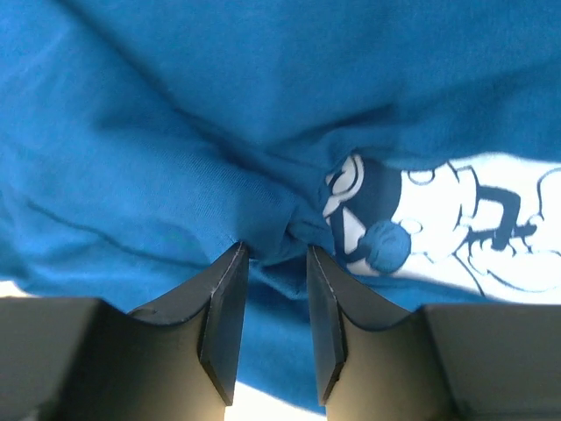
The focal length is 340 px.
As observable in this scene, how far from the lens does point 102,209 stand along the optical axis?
0.171 meters

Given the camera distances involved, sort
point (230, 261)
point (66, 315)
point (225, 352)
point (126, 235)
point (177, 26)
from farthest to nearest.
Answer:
1. point (126, 235)
2. point (177, 26)
3. point (230, 261)
4. point (225, 352)
5. point (66, 315)

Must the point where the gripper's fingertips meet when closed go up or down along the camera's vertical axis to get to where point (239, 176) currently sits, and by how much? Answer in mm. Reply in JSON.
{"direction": "up", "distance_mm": 31}

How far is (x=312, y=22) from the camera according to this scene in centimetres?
11.9

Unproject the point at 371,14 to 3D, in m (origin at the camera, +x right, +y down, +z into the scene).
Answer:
(0.030, -0.065, 0.113)

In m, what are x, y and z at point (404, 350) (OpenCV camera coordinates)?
(0.015, 0.017, 0.040)

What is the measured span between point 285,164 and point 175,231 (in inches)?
2.61

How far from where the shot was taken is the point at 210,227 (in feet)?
0.478

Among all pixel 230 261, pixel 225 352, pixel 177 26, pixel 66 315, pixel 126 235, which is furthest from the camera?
pixel 126 235

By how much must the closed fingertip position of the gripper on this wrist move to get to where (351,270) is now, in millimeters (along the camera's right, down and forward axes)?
(33, 9, 2)

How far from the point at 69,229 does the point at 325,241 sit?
0.482ft

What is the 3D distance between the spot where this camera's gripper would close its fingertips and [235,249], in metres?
0.024

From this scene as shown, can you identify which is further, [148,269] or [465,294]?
[148,269]

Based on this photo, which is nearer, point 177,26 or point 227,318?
point 227,318

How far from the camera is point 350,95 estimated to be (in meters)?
0.123

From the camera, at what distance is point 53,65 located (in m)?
0.152

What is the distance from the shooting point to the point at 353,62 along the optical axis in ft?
0.393

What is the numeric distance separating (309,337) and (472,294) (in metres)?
0.070

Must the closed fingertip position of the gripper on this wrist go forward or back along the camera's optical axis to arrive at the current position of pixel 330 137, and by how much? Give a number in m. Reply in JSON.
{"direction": "back", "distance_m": 0.019}

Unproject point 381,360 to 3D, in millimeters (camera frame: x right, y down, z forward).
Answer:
(14, 22, 49)

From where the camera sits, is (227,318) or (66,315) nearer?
(66,315)

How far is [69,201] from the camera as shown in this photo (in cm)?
17.7

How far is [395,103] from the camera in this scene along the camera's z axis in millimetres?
121

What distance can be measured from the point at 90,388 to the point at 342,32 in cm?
12.2

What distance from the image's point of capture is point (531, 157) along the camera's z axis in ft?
0.364

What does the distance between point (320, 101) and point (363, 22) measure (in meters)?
0.029

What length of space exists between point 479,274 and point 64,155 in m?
0.191
